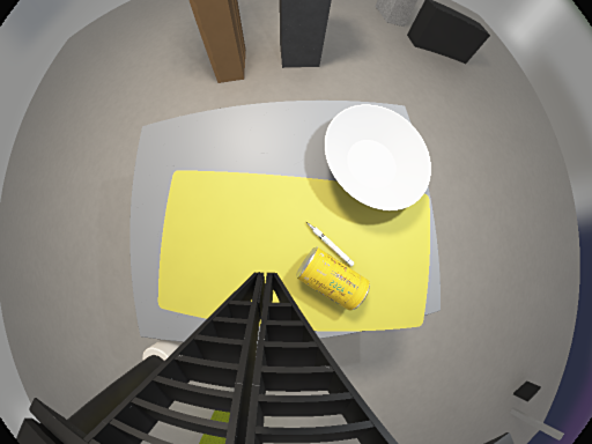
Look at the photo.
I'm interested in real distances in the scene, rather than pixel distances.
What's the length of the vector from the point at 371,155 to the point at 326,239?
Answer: 21.3 centimetres
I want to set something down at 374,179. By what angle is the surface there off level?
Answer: 0°
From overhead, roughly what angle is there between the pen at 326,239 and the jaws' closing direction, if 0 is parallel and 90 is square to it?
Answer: 42°
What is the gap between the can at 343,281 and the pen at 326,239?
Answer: 1.4 centimetres
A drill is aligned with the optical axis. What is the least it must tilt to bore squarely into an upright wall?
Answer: 81°
